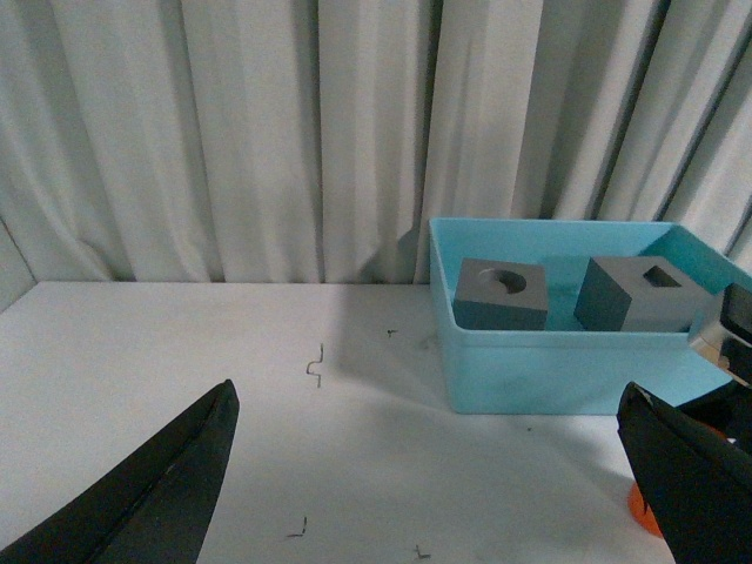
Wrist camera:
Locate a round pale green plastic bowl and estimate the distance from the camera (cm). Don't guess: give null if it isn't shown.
null
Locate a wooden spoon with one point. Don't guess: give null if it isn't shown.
null
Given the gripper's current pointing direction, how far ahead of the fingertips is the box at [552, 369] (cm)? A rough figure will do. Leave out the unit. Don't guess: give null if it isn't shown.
24
